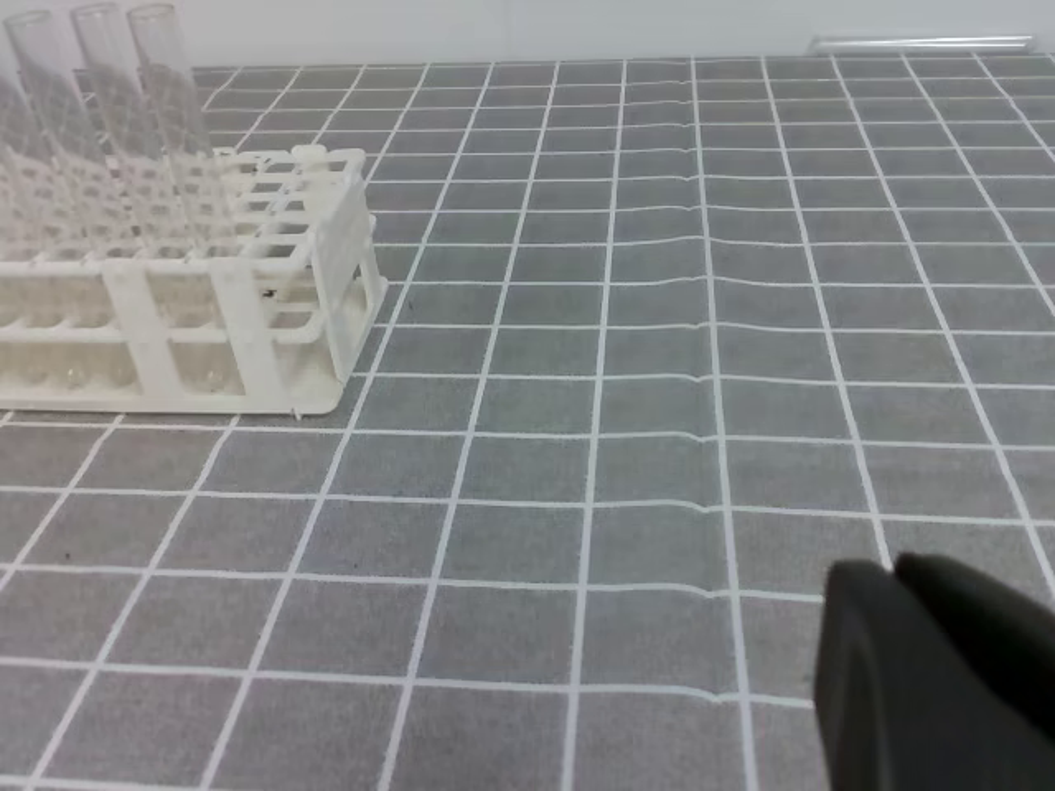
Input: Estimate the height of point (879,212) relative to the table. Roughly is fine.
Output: Measured up from the table, point (879,212) is at 0 centimetres.
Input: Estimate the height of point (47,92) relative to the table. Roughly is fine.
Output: Measured up from the table, point (47,92) is at 12 centimetres.
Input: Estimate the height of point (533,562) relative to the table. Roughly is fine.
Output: Measured up from the table, point (533,562) is at 0 centimetres.
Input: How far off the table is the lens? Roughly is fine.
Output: The lens's height over the table is 23 centimetres.
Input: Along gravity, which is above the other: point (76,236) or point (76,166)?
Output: Of point (76,236) and point (76,166), point (76,166) is higher.
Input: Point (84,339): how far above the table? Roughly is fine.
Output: Measured up from the table, point (84,339) is at 3 centimetres.
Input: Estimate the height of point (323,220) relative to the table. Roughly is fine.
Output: Point (323,220) is 7 centimetres above the table.
